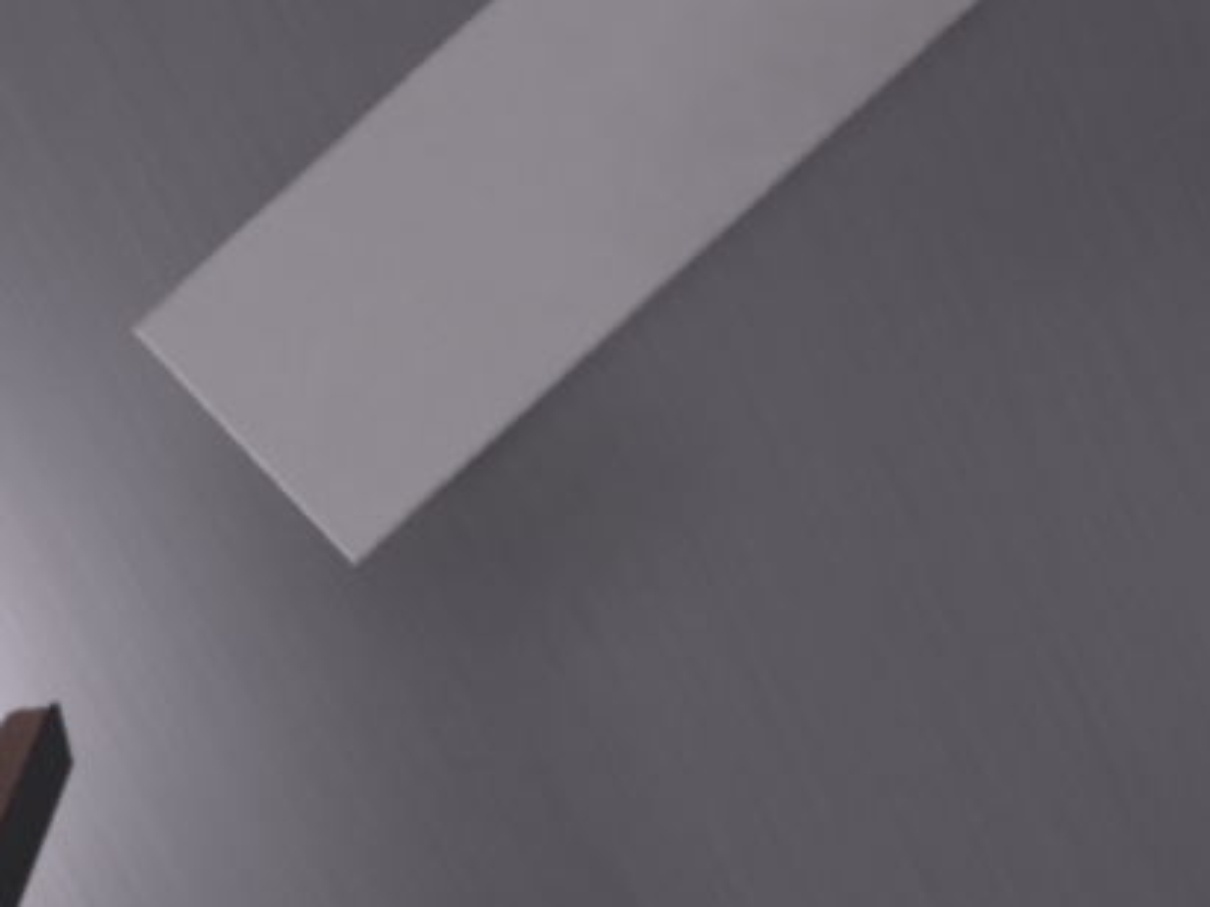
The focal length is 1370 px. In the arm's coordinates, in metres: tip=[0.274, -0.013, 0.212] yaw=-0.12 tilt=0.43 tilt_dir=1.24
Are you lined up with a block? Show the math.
Block: pixel (593, 128)
Where the gripper would land: (516, 480)
Error right in the picture ≈ 0.010 m
Error up in the picture ≈ 0.055 m
Picture right, in the arm's axes = (cos(yaw), sin(yaw)) = (cos(-0.12), sin(-0.12)) = (0.993, -0.120)
Picture up, in the arm's axes = (-sin(yaw), cos(yaw)) = (0.120, 0.993)
Move = error right × picture right + error up × picture up = 0.010 × (0.993, -0.120) + 0.055 × (0.120, 0.993) = (0.017, 0.053) m
Target = tip + move = (0.274, -0.013) + (0.017, 0.053) = (0.291, 0.040) m
Distance to move = √(0.017² + 0.053²) = 0.056 m
Lined up (within 0.02 m)? 0.056 ≥ 0.02, so no
